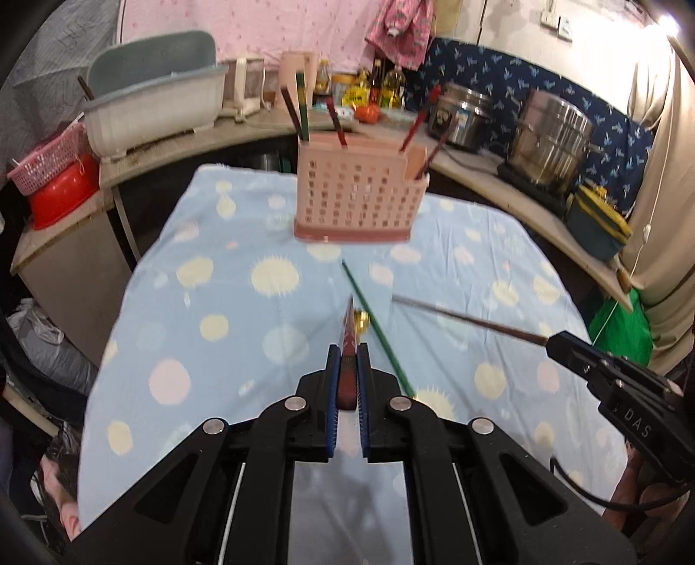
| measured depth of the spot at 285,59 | 69.2 cm. |
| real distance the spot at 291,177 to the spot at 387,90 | 89.0 cm. |
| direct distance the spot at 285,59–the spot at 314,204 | 79.1 cm. |
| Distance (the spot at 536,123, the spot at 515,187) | 24.3 cm. |
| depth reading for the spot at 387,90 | 98.9 cm. |
